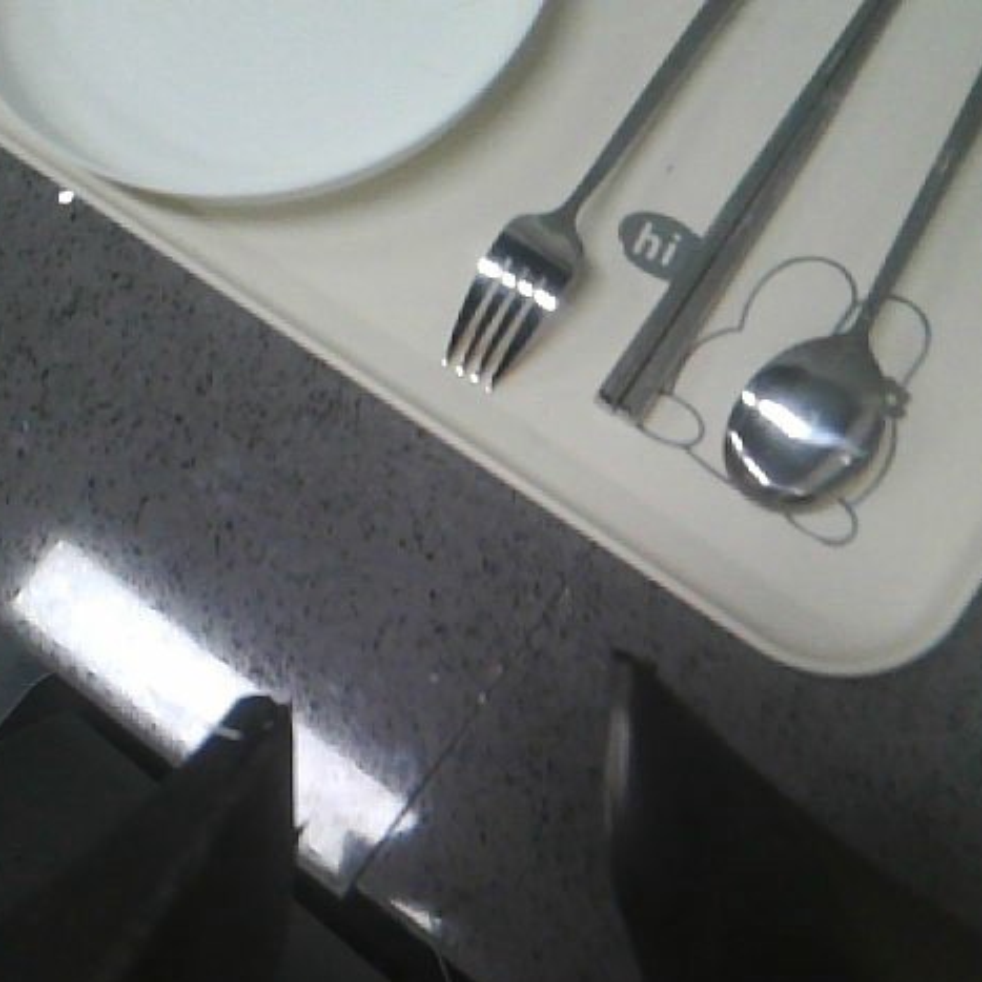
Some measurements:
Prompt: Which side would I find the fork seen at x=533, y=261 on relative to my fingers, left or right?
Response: Right

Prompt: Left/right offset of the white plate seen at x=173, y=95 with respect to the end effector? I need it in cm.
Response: Left: 8.4 centimetres

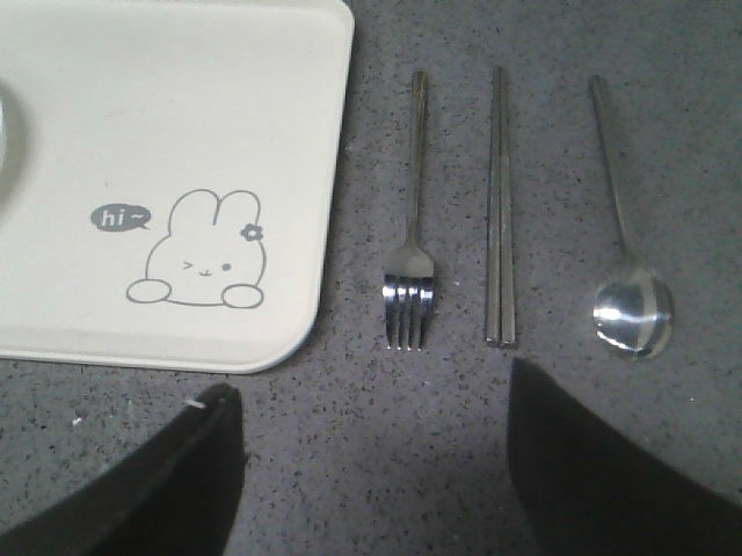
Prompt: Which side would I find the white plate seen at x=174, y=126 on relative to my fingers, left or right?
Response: Left

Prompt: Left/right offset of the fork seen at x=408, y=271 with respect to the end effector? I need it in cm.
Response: Right: 1.6 centimetres

